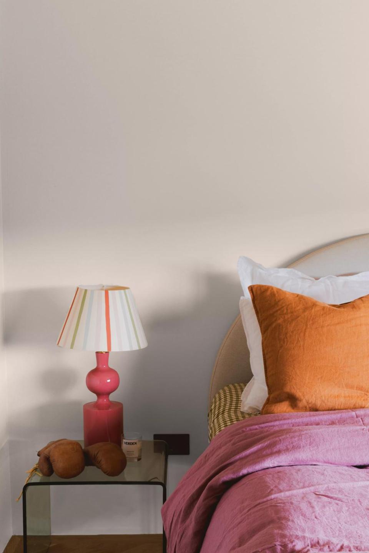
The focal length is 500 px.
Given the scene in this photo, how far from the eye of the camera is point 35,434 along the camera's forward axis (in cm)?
207

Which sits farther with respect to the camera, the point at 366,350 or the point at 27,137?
the point at 27,137

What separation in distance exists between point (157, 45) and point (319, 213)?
0.92 meters

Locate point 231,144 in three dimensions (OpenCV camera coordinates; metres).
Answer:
(0.19, -0.53, 2.01)

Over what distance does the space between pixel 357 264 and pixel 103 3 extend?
56.0 inches

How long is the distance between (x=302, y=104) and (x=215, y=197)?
19.9 inches

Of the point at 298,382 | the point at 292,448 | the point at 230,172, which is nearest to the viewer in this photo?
the point at 292,448

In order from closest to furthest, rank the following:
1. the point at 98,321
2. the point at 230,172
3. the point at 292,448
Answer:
the point at 292,448 → the point at 98,321 → the point at 230,172

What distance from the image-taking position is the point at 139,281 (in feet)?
6.70

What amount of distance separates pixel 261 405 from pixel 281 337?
251mm

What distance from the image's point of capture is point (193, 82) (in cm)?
199

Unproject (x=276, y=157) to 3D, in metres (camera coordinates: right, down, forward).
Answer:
(0.37, -0.48, 2.02)

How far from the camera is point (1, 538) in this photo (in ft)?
6.48

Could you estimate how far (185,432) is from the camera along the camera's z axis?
2.08 meters

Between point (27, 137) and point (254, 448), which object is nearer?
point (254, 448)

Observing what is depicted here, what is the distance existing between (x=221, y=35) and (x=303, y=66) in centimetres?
35

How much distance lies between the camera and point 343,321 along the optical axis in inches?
59.6

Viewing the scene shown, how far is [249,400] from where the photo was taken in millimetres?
1653

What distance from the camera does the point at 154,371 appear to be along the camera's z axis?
2066 mm

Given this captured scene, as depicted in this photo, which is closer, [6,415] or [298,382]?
[298,382]

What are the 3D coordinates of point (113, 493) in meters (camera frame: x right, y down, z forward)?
(-0.29, 0.89, 2.08)

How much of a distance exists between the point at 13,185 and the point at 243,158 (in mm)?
926

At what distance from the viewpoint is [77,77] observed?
1.98 meters
